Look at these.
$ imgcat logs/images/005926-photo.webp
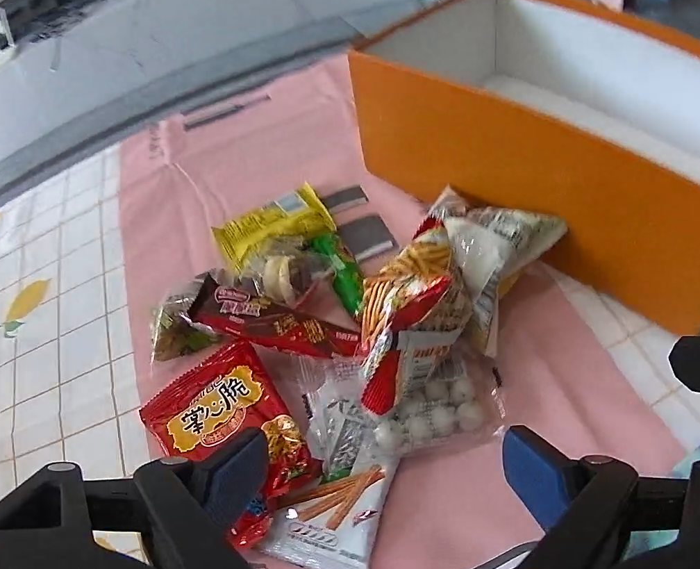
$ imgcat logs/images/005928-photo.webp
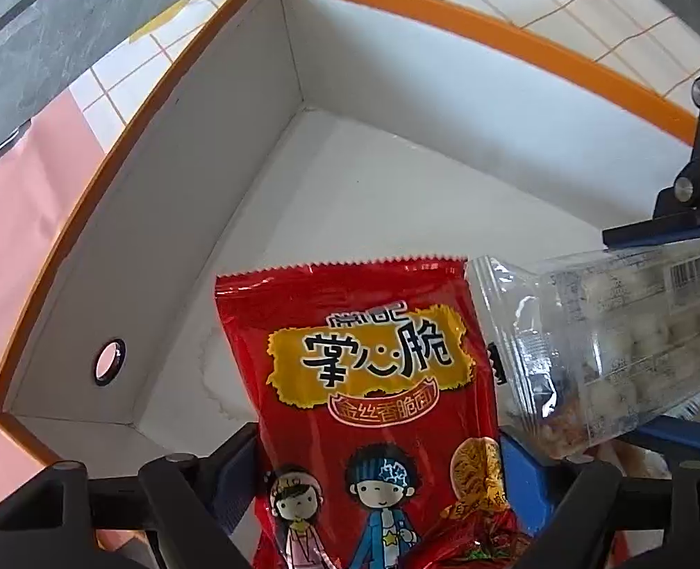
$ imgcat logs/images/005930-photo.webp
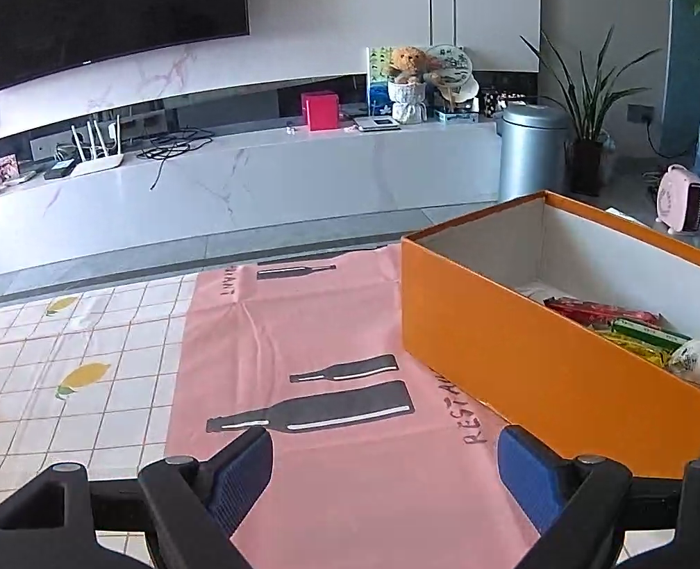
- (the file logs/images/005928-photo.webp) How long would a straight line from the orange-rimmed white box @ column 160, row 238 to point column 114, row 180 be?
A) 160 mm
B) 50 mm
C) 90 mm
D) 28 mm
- B
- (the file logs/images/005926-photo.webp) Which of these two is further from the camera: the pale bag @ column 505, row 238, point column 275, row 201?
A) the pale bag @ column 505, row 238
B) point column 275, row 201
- B
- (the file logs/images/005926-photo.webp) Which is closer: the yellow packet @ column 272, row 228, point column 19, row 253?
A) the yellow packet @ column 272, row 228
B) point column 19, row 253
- A
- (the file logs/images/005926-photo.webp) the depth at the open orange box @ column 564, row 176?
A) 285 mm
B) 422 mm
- A
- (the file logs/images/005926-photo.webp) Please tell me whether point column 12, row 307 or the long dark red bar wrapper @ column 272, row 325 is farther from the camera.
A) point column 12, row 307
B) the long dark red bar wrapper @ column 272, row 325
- A
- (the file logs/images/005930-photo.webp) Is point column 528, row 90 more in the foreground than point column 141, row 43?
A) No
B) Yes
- A
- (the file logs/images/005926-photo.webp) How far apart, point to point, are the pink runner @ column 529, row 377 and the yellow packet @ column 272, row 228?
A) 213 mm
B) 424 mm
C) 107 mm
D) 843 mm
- A
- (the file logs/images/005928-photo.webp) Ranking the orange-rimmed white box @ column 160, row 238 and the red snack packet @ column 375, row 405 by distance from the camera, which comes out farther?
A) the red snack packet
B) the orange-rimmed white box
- B
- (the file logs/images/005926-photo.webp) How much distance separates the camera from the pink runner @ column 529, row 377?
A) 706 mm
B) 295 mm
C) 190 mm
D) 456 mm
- B
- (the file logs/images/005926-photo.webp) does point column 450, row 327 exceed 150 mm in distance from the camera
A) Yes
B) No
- A
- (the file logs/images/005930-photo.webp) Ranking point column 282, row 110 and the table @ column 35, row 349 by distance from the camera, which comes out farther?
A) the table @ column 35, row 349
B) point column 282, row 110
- B
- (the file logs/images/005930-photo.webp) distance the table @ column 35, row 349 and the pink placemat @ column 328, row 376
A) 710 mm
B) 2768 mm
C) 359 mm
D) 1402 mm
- C
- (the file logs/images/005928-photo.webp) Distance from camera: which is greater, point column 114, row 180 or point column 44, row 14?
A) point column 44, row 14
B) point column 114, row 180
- A
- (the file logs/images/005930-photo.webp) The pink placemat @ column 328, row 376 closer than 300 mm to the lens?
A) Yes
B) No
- B
